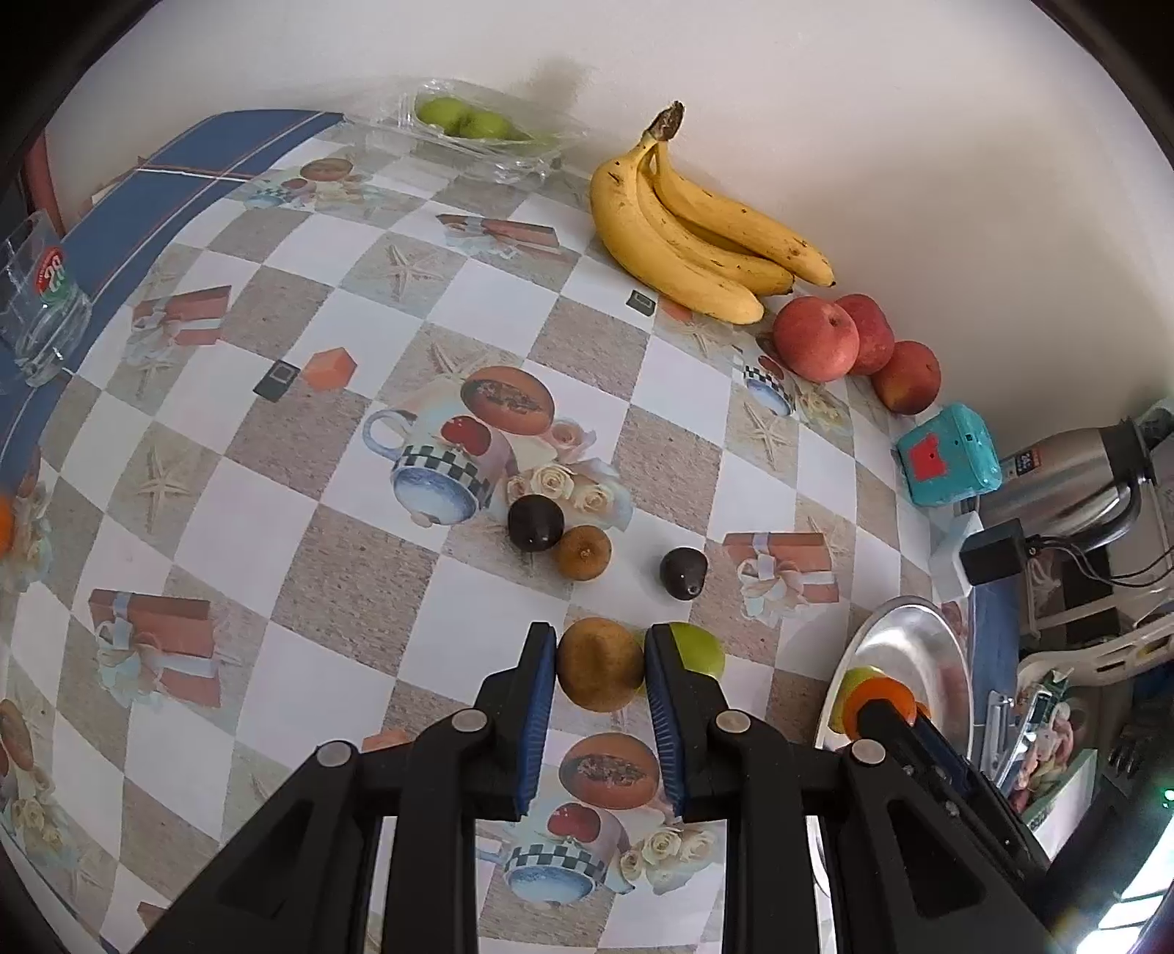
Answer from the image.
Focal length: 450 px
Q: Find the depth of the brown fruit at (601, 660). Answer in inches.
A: It's 4.5 in away.
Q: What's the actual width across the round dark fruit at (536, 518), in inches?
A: I'd put it at 1.0 in.
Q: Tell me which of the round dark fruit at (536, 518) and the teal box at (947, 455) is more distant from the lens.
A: The teal box is further.
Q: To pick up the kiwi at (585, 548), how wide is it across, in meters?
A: Roughly 0.025 m.
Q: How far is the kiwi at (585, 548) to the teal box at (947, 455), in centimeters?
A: About 34.3 cm apart.
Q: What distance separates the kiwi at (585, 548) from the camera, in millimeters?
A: It's roughly 204 mm from the lens.
